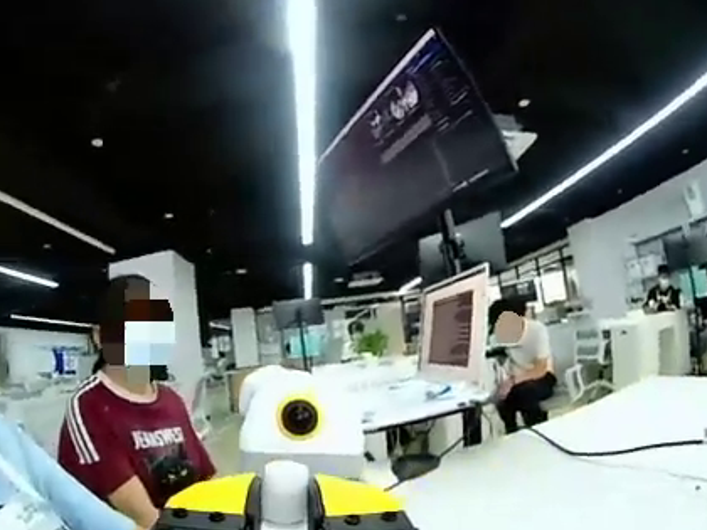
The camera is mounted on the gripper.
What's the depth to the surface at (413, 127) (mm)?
about 740 mm
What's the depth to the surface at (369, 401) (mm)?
about 743 mm
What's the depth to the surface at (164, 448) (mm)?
about 578 mm
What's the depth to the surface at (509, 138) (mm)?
about 2872 mm
